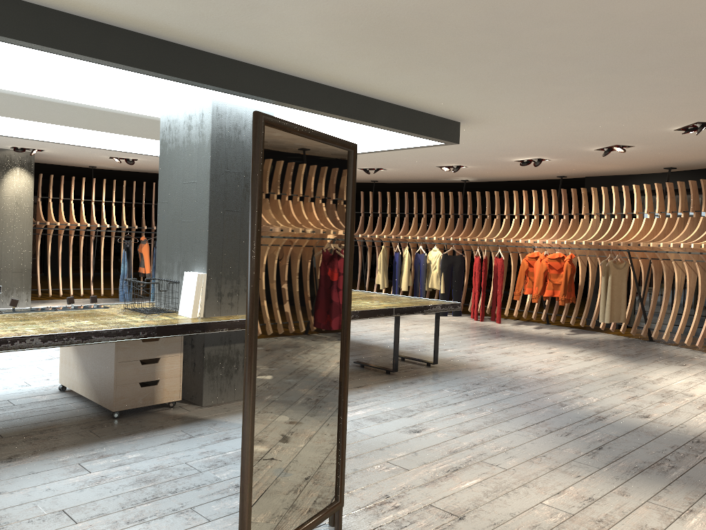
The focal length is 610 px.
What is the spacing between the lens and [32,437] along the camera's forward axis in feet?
13.7

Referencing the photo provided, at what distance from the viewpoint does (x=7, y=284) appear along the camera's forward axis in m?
10.7

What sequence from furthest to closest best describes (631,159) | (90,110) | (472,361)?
(631,159), (472,361), (90,110)

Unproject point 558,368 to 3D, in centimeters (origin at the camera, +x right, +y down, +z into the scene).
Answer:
(243, 135, 722)

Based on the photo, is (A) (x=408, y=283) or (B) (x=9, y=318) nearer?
(B) (x=9, y=318)

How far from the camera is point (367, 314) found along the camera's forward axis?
5.99 metres

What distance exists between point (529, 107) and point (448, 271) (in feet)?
20.7

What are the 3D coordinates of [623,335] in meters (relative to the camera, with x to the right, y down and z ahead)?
(4.58, 1.37, 10.35)

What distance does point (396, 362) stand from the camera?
6.55 m

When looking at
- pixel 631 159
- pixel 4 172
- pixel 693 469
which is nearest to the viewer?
pixel 693 469

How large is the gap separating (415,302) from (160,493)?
13.5 ft

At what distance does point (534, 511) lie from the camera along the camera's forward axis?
3304mm

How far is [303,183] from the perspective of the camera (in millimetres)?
2593

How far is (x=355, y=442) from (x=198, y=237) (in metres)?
2.14

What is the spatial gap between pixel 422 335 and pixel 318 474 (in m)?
6.71

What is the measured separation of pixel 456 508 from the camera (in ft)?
10.8

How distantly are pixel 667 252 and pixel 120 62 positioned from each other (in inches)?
306

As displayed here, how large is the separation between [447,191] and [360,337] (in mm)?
9087

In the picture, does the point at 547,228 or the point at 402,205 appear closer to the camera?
the point at 547,228

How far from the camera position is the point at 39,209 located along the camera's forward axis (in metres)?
12.1

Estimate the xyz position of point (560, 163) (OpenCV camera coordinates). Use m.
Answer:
(3.31, -1.45, 9.73)

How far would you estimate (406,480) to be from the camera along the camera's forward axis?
366 cm

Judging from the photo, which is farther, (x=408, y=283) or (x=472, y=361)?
(x=408, y=283)
